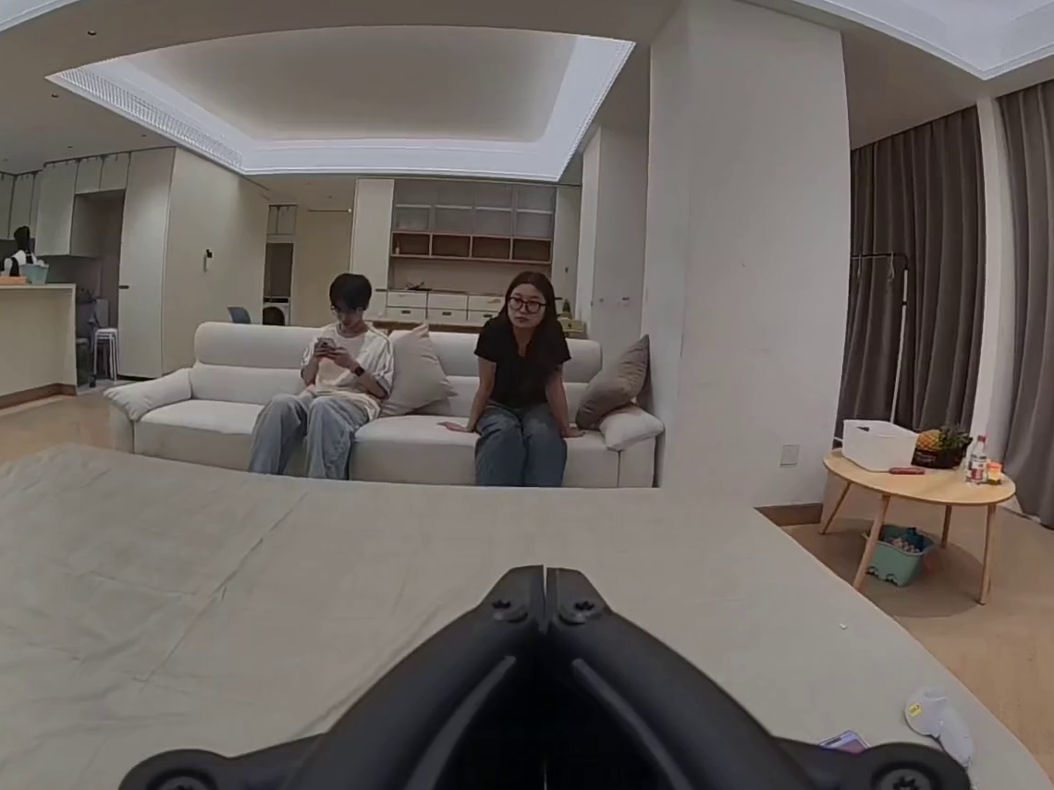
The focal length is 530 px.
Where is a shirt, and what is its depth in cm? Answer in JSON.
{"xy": [523, 375], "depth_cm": 225.0}
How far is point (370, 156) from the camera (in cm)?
543.2
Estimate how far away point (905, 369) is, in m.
3.129
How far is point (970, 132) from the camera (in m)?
2.353
